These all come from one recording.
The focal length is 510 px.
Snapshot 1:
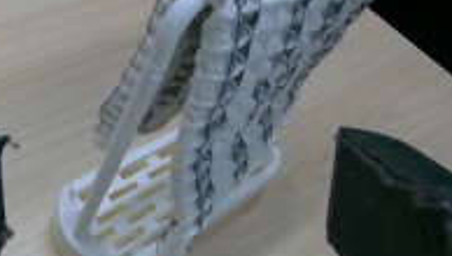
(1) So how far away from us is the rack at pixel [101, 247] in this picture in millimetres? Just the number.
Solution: 262
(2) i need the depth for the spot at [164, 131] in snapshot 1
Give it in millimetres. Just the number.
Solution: 358
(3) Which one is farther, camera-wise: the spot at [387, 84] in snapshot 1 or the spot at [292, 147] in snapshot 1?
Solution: spot at [387, 84] in snapshot 1
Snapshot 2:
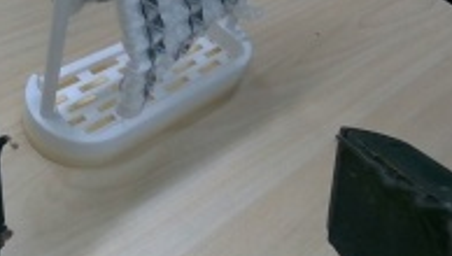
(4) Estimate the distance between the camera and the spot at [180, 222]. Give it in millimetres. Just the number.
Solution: 275
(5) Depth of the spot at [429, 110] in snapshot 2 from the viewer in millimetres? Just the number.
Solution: 414
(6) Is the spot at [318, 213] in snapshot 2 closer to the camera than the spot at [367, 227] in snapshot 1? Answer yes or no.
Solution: No
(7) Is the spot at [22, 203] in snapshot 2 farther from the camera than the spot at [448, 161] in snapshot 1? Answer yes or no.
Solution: No
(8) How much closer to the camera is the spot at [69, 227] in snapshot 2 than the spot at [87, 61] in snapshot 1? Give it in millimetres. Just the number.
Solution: 124
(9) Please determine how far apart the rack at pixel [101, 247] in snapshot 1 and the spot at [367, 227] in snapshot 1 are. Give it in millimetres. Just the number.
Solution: 205
